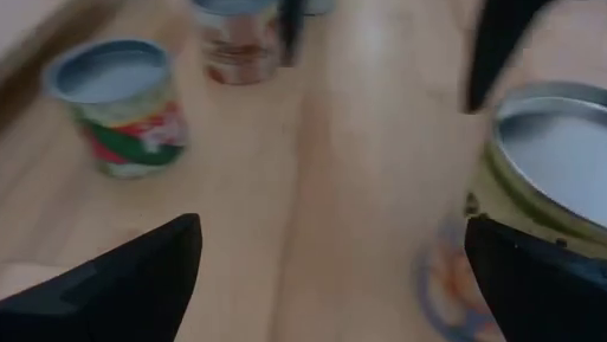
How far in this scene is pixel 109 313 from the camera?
63 mm

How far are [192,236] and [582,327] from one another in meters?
0.086

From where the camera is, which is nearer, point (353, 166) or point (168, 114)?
point (168, 114)

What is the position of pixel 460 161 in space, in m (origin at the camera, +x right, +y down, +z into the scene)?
(0.103, -0.006, 0.248)

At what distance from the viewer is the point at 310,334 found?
0.174m

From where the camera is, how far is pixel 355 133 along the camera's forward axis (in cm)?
26.6

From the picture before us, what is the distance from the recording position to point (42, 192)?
0.226 metres

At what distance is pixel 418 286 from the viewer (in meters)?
0.190

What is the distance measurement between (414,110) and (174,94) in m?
0.168

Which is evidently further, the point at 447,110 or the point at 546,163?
the point at 447,110

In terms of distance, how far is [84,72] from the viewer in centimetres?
22.0

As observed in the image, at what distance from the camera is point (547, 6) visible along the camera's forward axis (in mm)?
149

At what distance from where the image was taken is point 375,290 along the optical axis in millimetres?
188

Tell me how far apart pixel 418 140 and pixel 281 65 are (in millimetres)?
131

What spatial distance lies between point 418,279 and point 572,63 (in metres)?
0.274

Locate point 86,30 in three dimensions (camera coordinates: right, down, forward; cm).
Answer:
(-20.1, -13.0, 35.4)

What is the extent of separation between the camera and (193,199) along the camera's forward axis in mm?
225

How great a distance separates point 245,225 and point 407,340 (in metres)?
0.101

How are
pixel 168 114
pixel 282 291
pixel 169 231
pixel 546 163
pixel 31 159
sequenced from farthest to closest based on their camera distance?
pixel 31 159, pixel 168 114, pixel 282 291, pixel 546 163, pixel 169 231

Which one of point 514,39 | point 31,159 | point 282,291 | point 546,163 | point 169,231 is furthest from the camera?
point 31,159

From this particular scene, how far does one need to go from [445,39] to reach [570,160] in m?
0.269

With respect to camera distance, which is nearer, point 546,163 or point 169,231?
point 169,231

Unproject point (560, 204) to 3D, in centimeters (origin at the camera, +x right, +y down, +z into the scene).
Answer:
(7.1, 0.9, 10.4)
